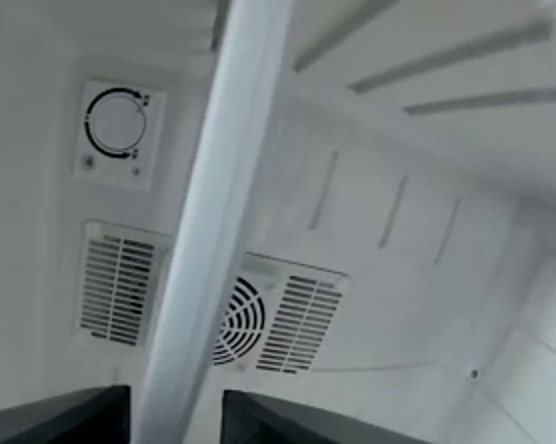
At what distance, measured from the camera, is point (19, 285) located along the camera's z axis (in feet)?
0.559

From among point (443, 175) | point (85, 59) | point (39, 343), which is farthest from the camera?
point (443, 175)

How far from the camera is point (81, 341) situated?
7.71 inches

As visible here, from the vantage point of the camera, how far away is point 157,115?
0.591ft

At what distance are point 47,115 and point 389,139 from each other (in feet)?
0.791

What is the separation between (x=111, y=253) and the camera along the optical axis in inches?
7.47

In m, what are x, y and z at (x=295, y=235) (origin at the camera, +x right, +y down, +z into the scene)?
(0.012, 0.009, 0.224)

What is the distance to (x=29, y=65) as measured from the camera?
14.7 centimetres

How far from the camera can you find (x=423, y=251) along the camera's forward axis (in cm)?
25.8

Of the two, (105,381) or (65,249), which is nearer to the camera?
(65,249)

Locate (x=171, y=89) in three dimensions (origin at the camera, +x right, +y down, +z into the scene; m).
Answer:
(-0.064, -0.087, 0.179)

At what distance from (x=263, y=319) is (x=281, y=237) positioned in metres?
0.067

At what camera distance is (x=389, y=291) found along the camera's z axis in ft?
0.845

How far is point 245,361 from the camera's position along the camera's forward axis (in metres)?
0.237

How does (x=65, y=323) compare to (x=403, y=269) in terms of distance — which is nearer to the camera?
(x=65, y=323)

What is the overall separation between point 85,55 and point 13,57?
5.5 centimetres

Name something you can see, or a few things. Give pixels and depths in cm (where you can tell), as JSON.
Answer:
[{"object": "round dial", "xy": [115, 125], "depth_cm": 17.3}, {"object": "slatted vent", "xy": [229, 319]}]

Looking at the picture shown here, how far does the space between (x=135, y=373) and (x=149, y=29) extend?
0.255m
